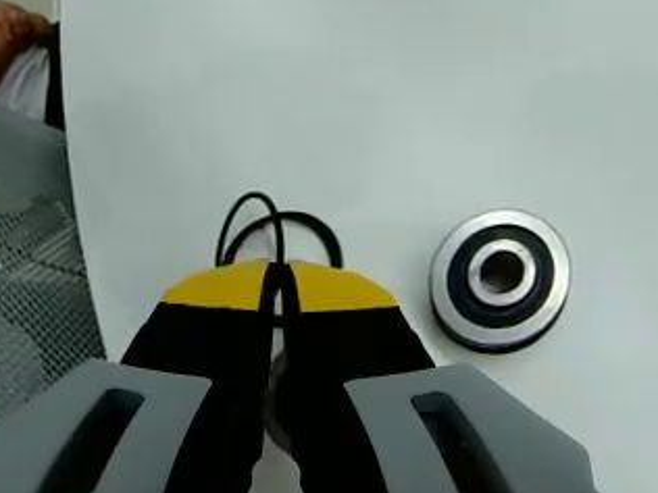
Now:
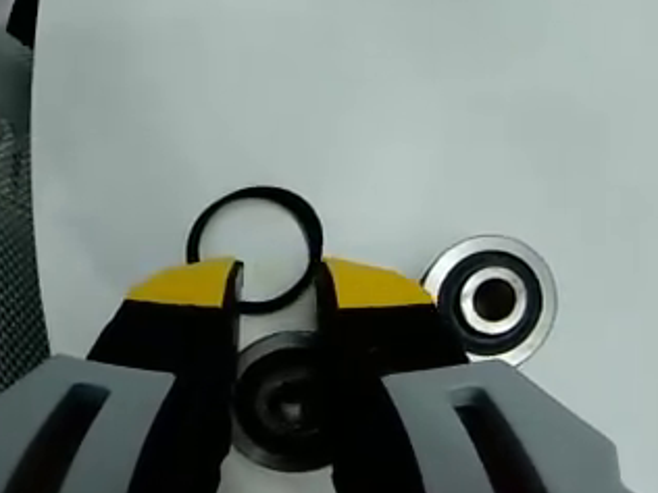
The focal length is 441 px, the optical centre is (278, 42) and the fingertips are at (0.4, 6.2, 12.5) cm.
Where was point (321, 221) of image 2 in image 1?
[333, 231]
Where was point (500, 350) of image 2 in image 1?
[514, 322]
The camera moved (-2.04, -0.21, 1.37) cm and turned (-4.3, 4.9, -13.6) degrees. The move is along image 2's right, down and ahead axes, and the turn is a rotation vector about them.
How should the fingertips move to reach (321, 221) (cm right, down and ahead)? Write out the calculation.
In image 1: (333, 231)
Lens distortion: significant, but it mostly cancels in the depth
Without the rotation = (333, 231) rotated by (4.3, -4.9, 13.6) degrees = (254, 196)
Disparity in x = 254 − 321 = -67 px
Pixels from centre = 254 − 278 = -24 px
Depth = (focal length × move right − pixels from centre × move ahead) ÷ disparity = (441 × (-2.04) − (-24) × 1.37) ÷ (-67) = (-899.64 − (-32.88)) ÷ (-67) = -866.76 ÷ (-67) = 12.9 cm
Right of the camera ≈ 1.3 cm
Down from the camera ≈ 5.6 cm
Offset = (right, down, depth) − fingertips = (1.3, 5.6, 12.9) − (0.4, 6.2, 12.5) = (0.9, -0.6, 0.4) cm
Between the fingers? yes
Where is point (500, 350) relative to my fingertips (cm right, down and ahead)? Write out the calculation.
In image 1: (514, 322)
Lens distortion: too large to triangulate
Depth by eye ≈ 8.4 cm
Right of the camera ≈ 5.8 cm
Down from the camera ≈ 8.1 cm
Offset = (right, down, depth) − fingertips = (5.8, 8.1, 8.4) − (0.4, 6.2, 12.5) = (5.4, 1.9, -4.1) cm
Between the fingers? no
